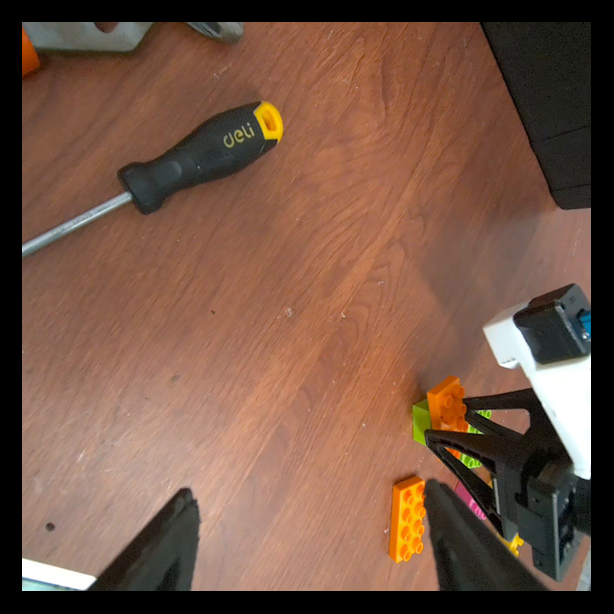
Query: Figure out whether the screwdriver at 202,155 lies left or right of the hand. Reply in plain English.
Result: The screwdriver at 202,155 lies to the gripper's left.
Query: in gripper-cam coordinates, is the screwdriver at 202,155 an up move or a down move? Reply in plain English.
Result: Seen from the hand camera, aiming at the screwdriver at 202,155 calls for a shift up.
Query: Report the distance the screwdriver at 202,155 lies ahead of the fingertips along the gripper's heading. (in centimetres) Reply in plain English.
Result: Along the tool axis, the screwdriver at 202,155 sits beyond the tool tip by 11.1 centimeters.
